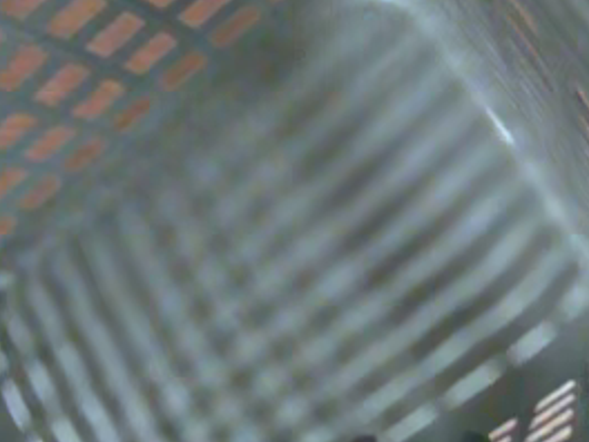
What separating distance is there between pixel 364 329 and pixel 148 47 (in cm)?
17.1

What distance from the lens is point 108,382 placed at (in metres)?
0.425

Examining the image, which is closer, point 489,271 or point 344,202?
point 489,271

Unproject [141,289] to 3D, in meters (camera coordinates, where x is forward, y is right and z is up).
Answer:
(0.418, -0.081, -0.037)

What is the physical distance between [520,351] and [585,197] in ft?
0.255

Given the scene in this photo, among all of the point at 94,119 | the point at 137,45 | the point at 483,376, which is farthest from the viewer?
the point at 94,119

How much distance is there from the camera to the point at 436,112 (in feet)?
1.136

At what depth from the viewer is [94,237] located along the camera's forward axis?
435 mm

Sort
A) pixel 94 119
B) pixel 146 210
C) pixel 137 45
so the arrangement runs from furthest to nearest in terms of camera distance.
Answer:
pixel 146 210, pixel 94 119, pixel 137 45

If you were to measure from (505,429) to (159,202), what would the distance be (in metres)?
0.221

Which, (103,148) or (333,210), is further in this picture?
(103,148)

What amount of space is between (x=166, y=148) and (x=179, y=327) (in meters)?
0.097

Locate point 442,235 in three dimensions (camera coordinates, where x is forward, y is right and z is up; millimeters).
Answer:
(342, 72, -7)

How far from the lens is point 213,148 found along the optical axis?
402mm

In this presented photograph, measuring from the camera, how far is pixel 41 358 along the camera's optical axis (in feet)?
1.466

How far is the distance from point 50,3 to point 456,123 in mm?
183

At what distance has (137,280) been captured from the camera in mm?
420

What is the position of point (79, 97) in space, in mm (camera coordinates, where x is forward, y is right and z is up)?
(373, -101, 60)

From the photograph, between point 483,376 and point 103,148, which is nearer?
point 483,376

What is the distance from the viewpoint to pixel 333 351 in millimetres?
365

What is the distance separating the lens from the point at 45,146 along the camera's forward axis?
0.394 metres

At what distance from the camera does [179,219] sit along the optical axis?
41.0 centimetres

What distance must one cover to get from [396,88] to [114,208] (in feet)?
0.576
